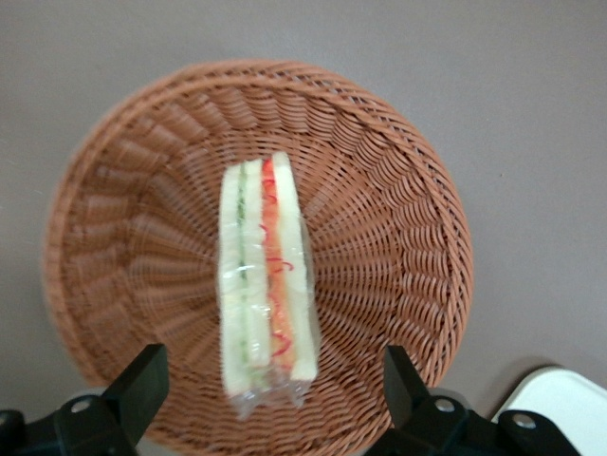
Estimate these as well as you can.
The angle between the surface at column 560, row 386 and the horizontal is 6°.
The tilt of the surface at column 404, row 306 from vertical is 27°.
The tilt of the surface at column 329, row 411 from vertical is 32°.
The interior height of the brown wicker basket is 4.8 centimetres.
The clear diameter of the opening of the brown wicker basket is 26.6 centimetres.
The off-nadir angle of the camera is 10°.
